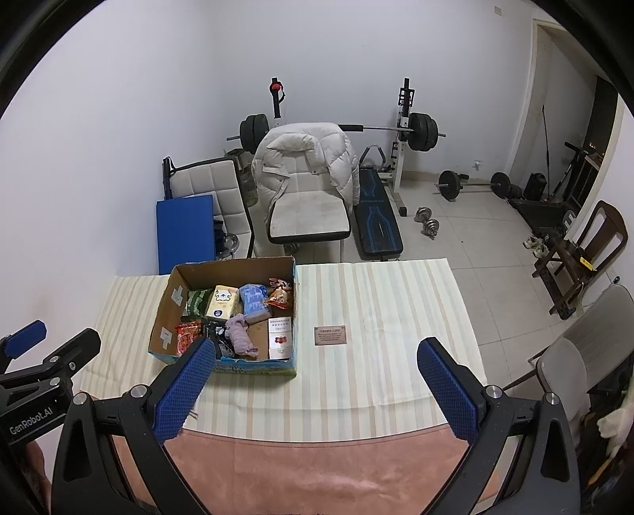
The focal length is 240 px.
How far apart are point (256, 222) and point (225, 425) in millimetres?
1660

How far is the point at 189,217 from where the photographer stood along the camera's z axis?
102.4 cm

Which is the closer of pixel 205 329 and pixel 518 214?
pixel 205 329

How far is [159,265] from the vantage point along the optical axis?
998 millimetres

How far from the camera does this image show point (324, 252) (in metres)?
1.71

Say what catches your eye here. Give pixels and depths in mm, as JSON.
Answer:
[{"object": "crumpled mauve cloth", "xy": [240, 337], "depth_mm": 518}, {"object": "small brown card", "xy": [330, 335], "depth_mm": 565}, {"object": "weight bench", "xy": [377, 222], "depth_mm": 1673}]

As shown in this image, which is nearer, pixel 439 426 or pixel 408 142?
pixel 439 426

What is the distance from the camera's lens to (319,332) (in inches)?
22.49

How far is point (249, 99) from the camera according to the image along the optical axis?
1630 millimetres

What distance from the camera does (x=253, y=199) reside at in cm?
208.9

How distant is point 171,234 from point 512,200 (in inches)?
124.08

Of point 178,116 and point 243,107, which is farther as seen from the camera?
point 243,107

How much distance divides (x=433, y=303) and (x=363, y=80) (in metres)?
1.88

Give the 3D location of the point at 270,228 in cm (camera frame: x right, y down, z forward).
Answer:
(-23.7, -21.1, 126.9)

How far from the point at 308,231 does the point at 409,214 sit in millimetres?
1120

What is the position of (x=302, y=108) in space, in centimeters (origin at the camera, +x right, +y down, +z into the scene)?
(-10.4, -133.9, 173.5)

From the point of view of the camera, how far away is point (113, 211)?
68.4 cm

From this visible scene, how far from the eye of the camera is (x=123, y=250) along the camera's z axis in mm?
759
